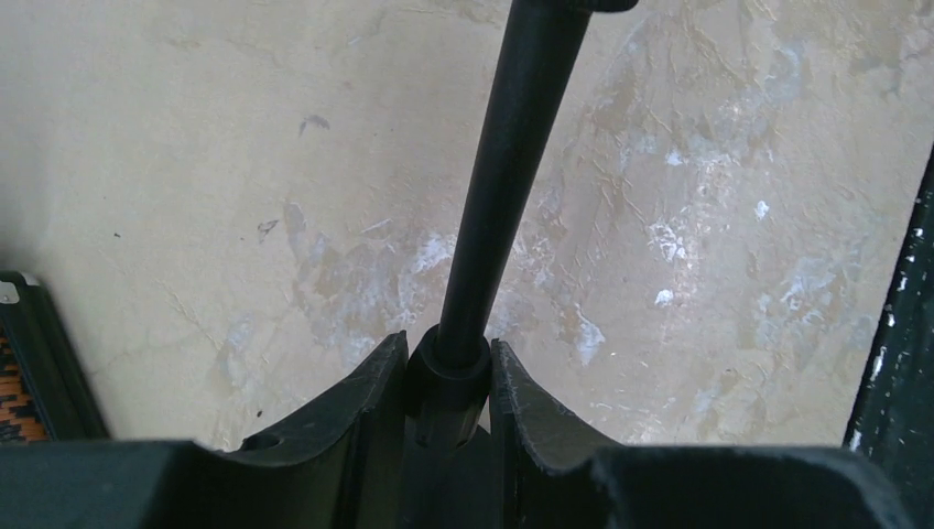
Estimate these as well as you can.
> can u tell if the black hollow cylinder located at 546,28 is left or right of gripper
Looks like right.
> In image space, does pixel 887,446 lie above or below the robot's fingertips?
In the photo, pixel 887,446 is below the robot's fingertips.
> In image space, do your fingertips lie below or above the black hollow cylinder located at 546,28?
The fingertips appear below the black hollow cylinder located at 546,28 in the picture.
